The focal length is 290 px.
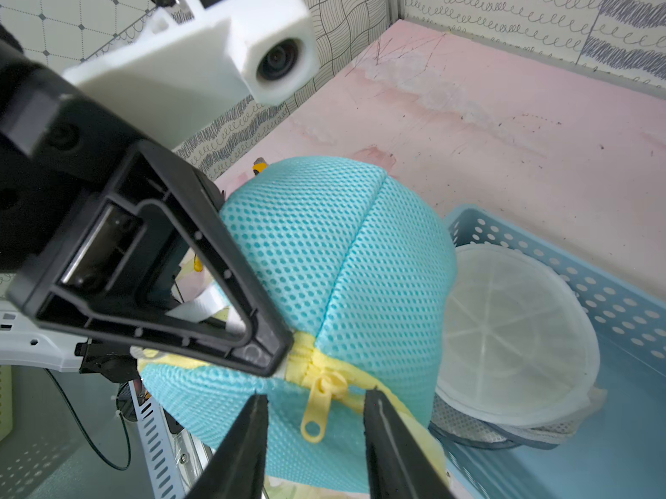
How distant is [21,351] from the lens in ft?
0.88

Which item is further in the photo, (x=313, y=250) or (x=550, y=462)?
(x=550, y=462)

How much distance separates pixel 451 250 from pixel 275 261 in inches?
4.05

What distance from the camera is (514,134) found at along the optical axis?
1.503ft

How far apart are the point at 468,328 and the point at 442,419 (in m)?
0.09

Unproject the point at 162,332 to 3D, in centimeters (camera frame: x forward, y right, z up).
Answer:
(9.5, -5.9, -2.7)

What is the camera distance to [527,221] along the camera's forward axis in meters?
0.40

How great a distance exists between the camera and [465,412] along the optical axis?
28.3 cm

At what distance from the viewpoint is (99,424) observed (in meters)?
0.42

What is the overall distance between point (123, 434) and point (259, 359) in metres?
0.47

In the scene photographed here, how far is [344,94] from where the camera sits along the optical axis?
1.965 ft

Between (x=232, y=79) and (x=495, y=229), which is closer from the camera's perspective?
(x=232, y=79)

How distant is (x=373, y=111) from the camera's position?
1.827 ft

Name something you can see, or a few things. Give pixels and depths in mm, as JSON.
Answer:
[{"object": "laundry bag", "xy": [327, 260], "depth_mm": 112}]

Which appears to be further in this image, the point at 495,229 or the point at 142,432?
the point at 142,432

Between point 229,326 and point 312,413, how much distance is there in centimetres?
4.0

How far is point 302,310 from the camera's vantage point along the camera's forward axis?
10.3 cm

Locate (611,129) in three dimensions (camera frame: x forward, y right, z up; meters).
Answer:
(0.423, 0.382, 0.156)
